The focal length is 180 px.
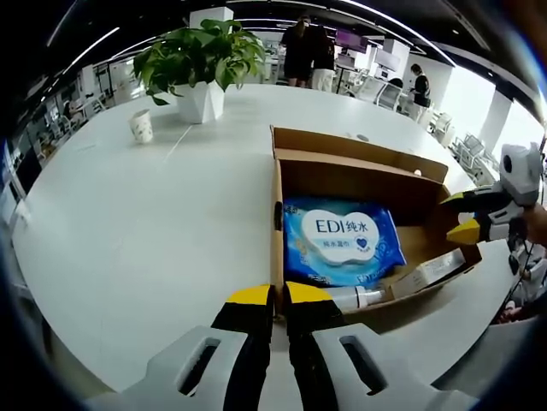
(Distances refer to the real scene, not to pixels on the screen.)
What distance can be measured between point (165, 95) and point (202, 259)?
3.146ft

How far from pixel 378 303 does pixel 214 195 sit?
272 millimetres

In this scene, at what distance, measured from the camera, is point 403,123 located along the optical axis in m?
0.736

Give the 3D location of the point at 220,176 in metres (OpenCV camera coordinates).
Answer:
(-0.104, -0.047, 0.300)

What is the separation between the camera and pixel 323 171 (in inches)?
8.17

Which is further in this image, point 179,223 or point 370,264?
point 179,223

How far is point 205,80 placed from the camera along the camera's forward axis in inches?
13.13

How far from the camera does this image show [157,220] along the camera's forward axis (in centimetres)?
22.7

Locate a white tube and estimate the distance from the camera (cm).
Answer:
(355, 297), 15.5 cm

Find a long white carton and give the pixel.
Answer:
(436, 270)

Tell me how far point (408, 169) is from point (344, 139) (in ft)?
0.536

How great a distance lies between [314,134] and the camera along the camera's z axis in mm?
325

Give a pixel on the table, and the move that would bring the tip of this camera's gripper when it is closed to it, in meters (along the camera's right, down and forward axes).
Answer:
[128,231], offset (-0.234, -0.007, 0.081)

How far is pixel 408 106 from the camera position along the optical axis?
2586 millimetres

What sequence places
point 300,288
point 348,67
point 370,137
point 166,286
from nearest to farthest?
point 300,288, point 166,286, point 370,137, point 348,67

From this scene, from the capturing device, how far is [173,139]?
0.385 m

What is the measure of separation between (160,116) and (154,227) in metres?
0.521

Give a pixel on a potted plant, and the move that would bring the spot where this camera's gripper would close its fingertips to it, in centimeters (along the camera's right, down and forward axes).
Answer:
[201,60], offset (-17.4, -37.3, 15.7)

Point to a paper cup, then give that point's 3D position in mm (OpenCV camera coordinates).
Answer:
(141, 126), at (-356, -199, 329)

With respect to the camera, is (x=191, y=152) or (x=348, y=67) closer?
(x=191, y=152)

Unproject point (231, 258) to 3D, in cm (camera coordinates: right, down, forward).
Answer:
(-5.9, 6.6, 20.6)

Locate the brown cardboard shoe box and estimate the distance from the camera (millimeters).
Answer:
(359, 175), 211 millimeters

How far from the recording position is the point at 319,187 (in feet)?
0.735
